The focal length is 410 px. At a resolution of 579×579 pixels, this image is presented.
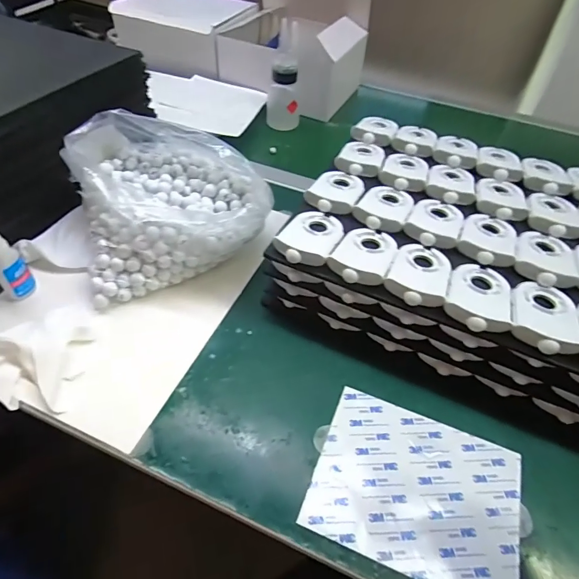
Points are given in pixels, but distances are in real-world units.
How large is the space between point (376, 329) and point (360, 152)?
26.7 centimetres

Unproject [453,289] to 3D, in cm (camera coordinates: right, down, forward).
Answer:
(16.1, 0.0, 39.8)

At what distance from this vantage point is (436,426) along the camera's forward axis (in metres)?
0.40

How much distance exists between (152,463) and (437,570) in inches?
9.85

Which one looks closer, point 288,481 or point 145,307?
point 288,481

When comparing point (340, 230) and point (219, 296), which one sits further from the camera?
point (219, 296)

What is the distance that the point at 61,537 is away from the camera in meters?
1.14

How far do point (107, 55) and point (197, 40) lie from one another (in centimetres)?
31.9

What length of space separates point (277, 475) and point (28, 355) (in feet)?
0.88

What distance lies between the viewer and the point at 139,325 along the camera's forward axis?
0.47 m

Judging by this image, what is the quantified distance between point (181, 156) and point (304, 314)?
0.29m

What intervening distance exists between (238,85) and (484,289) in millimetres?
713

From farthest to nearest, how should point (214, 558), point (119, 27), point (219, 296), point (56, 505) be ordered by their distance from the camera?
point (56, 505), point (119, 27), point (214, 558), point (219, 296)

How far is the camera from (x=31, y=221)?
0.54 m

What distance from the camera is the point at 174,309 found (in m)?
0.49

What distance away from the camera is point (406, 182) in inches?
20.15

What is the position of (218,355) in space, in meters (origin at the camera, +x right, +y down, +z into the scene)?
(-0.076, 0.071, 0.437)

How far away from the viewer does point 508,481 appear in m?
0.37

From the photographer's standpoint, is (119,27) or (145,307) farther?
(119,27)

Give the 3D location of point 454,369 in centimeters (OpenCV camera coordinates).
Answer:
(17.0, 8.3, 42.0)

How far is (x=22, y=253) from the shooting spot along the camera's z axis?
19.42 inches

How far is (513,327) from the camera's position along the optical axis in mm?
365

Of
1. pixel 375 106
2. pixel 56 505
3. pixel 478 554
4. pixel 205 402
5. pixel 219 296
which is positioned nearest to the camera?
pixel 478 554
